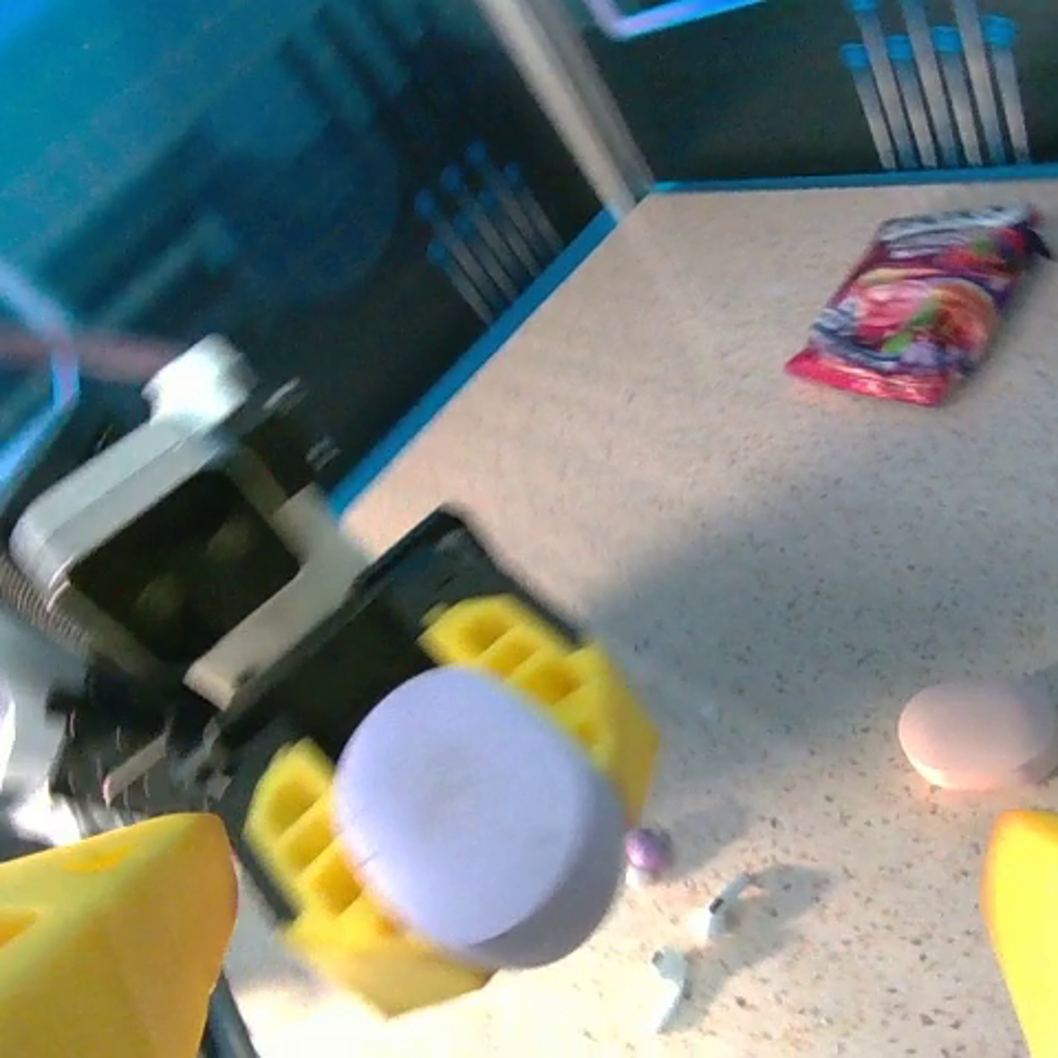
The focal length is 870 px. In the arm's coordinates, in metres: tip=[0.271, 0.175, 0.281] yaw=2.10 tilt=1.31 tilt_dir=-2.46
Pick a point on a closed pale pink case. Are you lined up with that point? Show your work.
Closed pale pink case: pixel (981, 735)
Spot straight below the gripper: below the image
Gap right in the image ≈ 0.031 m
Gap up in the image ≈ 0.146 m
Image right, in the arm's axes = (cos(yaw), sin(yaw)) = (cos(2.10), sin(2.10)) = (-0.505, 0.863)
Image up, in the arm's axes = (-sin(yaw), cos(yaw)) = (-0.863, -0.505)
Move = gap right × image right + gap up × image up = 0.031 × (-0.505, 0.863) + 0.146 × (-0.863, -0.505) = (-0.142, -0.047) m
Target = tip + move = (0.271, 0.175) + (-0.142, -0.047) = (0.129, 0.128) m
Distance to move = √((-0.142)² + (-0.047)²) = 0.150 m
Lined up (within 0.02 m)? 0.150 ≥ 0.02, so no
